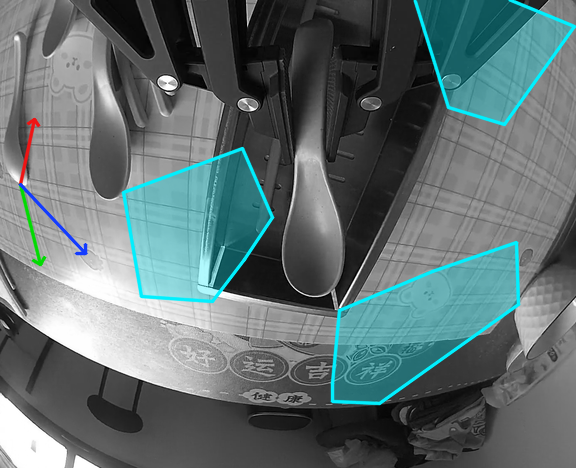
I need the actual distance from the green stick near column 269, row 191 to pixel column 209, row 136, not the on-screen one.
51 mm

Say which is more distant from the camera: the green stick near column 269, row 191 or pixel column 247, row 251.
pixel column 247, row 251

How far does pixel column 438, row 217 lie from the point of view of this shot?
170 mm

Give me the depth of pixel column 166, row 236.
180 mm

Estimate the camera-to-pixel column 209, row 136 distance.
142 mm

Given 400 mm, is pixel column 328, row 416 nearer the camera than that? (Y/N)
N

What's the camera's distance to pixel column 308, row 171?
116 mm

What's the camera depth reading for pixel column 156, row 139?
142 mm

